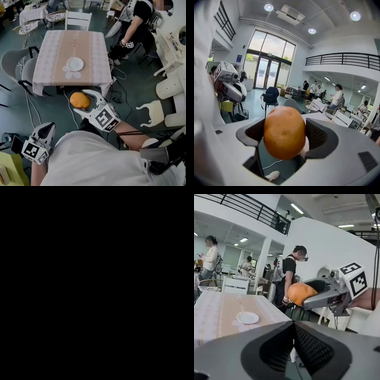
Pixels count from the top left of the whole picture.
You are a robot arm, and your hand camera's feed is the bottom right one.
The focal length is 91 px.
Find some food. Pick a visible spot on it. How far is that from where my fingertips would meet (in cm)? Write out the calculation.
Where the fingertips would meet: at (300, 318), depth ≈ 11.0 cm
Food: at (301, 293), depth ≈ 21.2 cm
Forward = object depth - fingertip depth = 21.2 - 11.0 = 10.2 cm
Right of the fingertips ≈ 1.0 cm
Down from the fingertips ≈ -1.3 cm
Total distance = sqrt(forward^2 + right^2 + down^2) = sqrt(10.2^2 + 1.0^2 + (-1.3)^2) = 10.3 cm
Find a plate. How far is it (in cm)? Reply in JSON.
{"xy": [247, 317], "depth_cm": 50.5}
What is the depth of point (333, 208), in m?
4.148
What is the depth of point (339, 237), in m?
2.241
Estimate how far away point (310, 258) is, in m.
2.770
